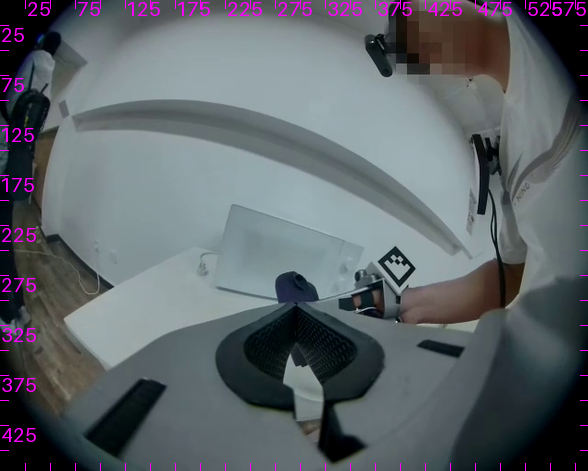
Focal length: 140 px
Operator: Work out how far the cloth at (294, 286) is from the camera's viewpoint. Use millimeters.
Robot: 218 millimetres
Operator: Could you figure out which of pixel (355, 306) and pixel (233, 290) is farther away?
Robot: pixel (233, 290)
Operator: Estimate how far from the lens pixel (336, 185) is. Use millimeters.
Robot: 843 millimetres
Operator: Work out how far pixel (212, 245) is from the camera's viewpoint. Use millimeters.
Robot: 753 millimetres
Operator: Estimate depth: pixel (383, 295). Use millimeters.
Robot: 172 millimetres
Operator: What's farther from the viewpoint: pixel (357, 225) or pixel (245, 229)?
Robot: pixel (357, 225)
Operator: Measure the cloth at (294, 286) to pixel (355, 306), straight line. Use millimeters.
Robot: 99 millimetres
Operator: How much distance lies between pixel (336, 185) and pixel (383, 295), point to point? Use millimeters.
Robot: 797 millimetres
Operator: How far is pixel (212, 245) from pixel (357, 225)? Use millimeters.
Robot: 943 millimetres
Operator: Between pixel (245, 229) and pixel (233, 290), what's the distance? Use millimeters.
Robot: 206 millimetres
